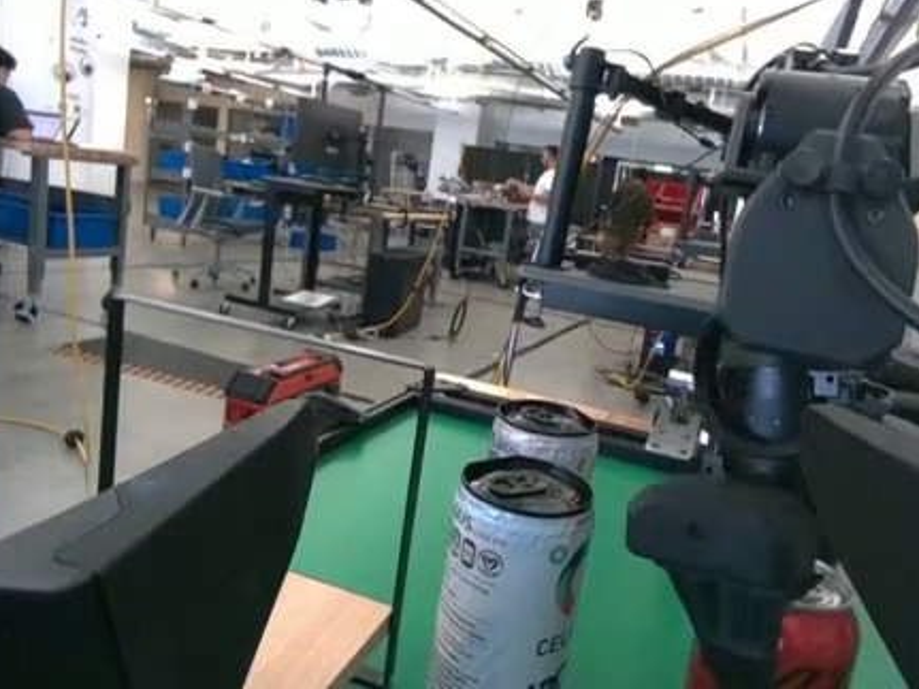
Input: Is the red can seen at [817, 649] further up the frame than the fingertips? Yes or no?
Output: No
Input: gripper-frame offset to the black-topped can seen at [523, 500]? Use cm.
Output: 0.1 cm left, 10.3 cm down and 12.8 cm forward
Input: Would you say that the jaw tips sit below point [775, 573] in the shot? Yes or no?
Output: No
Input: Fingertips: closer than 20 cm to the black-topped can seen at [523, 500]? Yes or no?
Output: Yes
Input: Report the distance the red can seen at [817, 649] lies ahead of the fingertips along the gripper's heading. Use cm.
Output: ~12.2 cm
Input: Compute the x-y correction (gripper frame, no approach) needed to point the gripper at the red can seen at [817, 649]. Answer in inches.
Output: 4.8 in right and 6.8 in down
